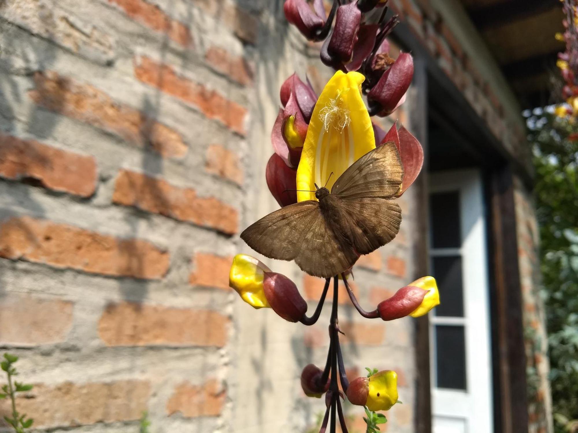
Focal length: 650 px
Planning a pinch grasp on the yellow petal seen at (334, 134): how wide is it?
About 2.2 cm.
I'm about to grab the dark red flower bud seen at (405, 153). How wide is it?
About 1.4 cm.
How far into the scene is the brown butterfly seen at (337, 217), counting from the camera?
About 18.6 cm.
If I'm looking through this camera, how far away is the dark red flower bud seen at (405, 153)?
About 20.7 cm.
